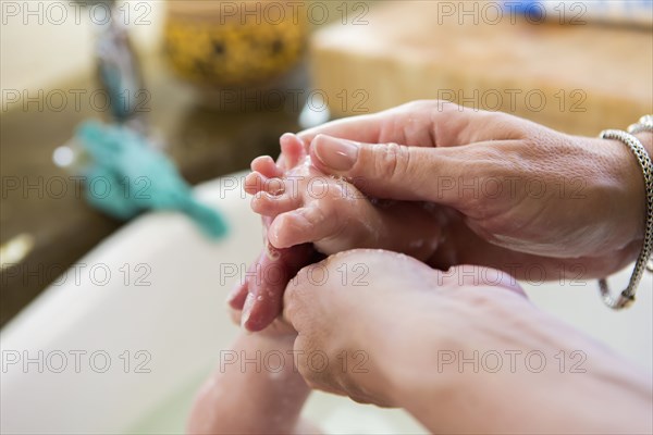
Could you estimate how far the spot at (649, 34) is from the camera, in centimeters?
About 60.3 cm.
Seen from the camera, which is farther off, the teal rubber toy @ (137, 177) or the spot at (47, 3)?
The spot at (47, 3).
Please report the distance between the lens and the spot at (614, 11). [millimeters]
About 614 mm.
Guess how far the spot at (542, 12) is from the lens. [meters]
About 0.631 m.
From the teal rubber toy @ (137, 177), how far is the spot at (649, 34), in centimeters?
About 26.9 cm.
